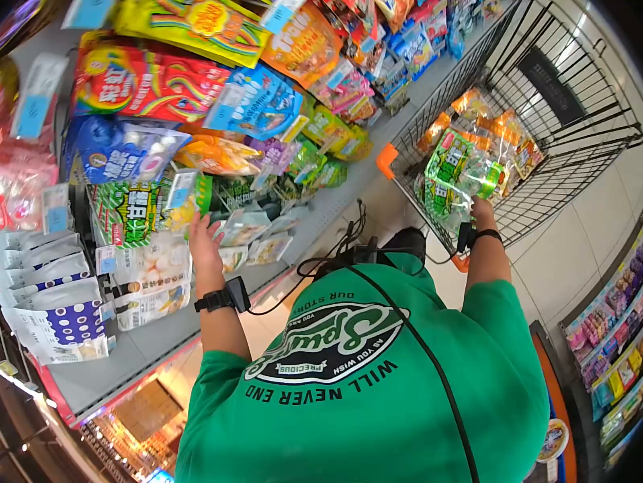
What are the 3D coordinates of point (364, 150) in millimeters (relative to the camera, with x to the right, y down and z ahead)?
(204, -423, 1093)

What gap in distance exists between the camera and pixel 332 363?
26.3 cm

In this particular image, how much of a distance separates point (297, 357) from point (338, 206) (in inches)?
43.45

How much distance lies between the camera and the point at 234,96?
309mm

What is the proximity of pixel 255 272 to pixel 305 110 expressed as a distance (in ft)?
2.84

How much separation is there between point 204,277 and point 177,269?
26.3 centimetres

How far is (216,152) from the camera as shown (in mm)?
470

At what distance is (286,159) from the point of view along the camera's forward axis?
783mm

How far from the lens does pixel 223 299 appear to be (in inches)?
17.42

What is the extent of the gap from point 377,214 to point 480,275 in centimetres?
95.4

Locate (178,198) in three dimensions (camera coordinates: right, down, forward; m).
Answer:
(-0.259, -0.080, 0.393)

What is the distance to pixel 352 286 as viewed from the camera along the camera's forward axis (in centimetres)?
41.1

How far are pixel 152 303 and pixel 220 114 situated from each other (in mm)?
658

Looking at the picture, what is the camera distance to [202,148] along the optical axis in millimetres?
454

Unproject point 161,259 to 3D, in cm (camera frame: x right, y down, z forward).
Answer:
(-44.6, 4.7, 58.6)

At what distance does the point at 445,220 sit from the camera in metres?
0.75

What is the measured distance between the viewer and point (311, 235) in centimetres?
140.8
